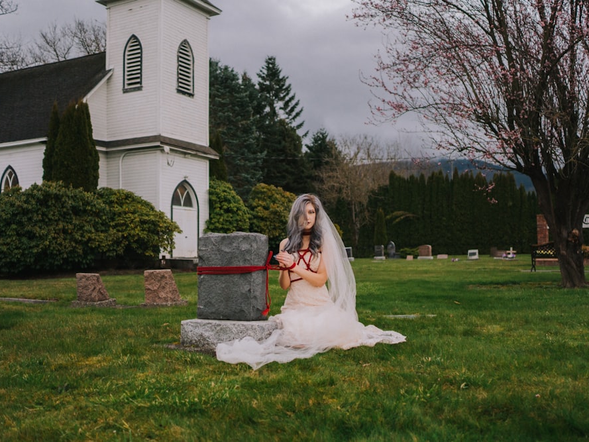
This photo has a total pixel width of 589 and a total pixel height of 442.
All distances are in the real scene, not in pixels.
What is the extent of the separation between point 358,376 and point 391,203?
38.3 m

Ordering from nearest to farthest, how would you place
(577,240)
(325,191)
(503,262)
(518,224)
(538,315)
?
(538,315) < (577,240) < (503,262) < (518,224) < (325,191)

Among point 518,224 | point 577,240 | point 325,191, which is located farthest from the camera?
point 325,191

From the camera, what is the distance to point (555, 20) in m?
12.5

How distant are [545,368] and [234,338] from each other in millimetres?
2945

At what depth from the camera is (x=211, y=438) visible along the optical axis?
3503 mm

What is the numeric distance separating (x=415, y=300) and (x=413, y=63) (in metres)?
5.77

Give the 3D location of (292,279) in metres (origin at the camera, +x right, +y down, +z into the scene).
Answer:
(-0.02, 0.66, 6.76)

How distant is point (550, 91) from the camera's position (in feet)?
43.0

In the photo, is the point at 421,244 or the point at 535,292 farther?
the point at 421,244

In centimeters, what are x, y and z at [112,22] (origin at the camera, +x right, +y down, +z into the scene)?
(-784, -855, 2589)

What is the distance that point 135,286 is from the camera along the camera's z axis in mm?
15187

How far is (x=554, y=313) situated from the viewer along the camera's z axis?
29.4 ft

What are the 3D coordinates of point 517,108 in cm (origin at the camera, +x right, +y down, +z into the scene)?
(489, -247, 1312)

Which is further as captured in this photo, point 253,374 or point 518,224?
point 518,224

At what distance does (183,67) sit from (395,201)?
21006 millimetres

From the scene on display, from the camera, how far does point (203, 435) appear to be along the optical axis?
11.7 feet

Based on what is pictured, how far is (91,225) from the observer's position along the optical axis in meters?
20.7

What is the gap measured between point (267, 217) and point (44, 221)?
560 inches

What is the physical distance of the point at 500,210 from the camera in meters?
40.1

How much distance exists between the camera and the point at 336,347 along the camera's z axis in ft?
20.4

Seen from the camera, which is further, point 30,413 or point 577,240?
point 577,240

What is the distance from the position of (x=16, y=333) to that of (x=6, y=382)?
2.72 metres
